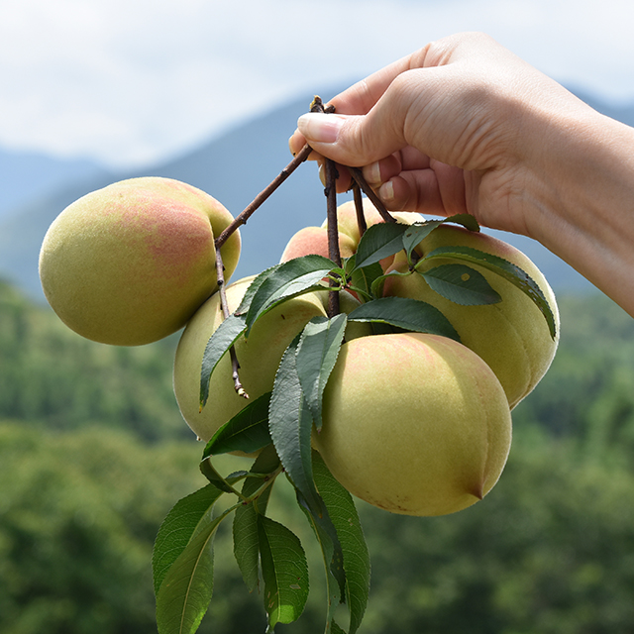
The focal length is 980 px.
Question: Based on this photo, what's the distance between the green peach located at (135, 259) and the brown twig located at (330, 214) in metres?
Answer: 0.083 m

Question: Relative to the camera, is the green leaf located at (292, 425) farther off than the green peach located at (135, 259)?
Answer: no

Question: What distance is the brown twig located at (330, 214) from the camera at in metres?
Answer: 0.406 m

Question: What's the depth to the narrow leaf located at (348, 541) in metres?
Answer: 0.382 m

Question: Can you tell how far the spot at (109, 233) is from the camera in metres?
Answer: 0.407 m

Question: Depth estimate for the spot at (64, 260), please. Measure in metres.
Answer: 0.410 m

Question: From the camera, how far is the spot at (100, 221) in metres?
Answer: 0.409 m

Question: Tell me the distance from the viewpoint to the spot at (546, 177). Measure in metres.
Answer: 0.417 m

